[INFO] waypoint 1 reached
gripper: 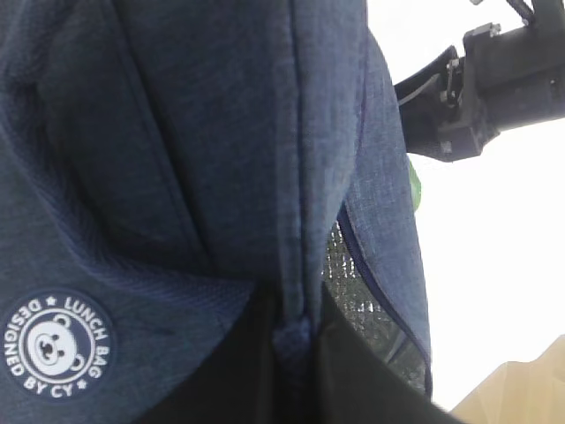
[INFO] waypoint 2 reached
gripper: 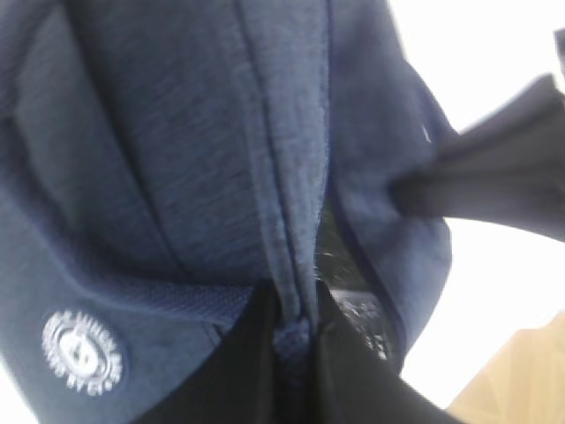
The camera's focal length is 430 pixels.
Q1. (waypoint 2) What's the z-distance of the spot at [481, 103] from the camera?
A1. About 13.6 inches

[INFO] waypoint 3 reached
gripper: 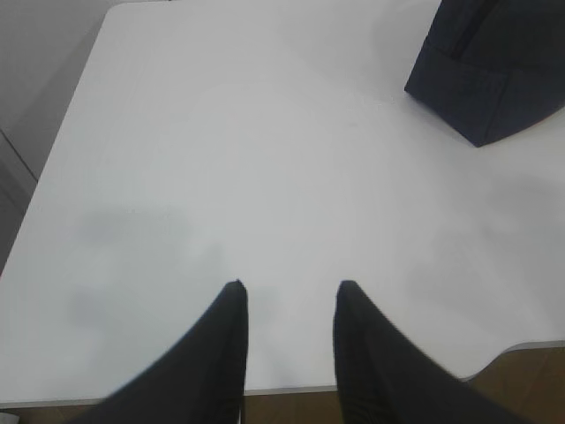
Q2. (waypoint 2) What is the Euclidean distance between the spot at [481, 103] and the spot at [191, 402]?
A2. About 13.5 inches

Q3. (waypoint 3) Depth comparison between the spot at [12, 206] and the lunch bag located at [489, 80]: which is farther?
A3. The spot at [12, 206]

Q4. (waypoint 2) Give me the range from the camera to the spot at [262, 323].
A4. About 3.6 inches

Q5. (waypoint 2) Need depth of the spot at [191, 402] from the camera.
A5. About 2.6 inches

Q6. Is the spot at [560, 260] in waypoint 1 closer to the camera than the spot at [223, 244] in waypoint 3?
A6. No

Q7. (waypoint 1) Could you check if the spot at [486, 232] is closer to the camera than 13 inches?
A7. No

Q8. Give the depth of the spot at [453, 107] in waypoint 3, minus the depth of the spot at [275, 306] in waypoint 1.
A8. 15.0 inches

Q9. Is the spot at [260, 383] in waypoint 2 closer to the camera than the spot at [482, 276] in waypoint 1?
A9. Yes

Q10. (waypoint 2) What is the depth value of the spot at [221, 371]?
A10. About 3.0 inches

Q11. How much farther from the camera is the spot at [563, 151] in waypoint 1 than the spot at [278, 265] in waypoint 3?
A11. 4.4 inches

